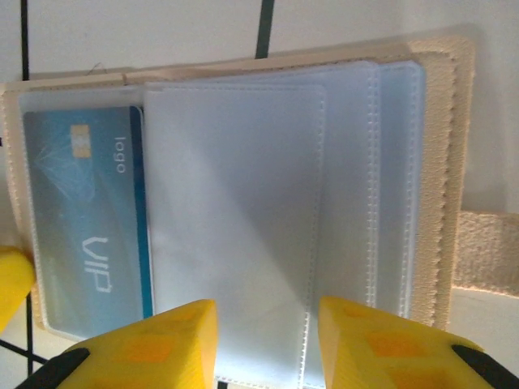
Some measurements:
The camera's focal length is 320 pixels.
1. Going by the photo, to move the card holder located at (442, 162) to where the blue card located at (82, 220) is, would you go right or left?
left
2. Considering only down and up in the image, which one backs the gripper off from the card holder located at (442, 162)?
down
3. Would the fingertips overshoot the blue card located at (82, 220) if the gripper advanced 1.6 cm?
nope
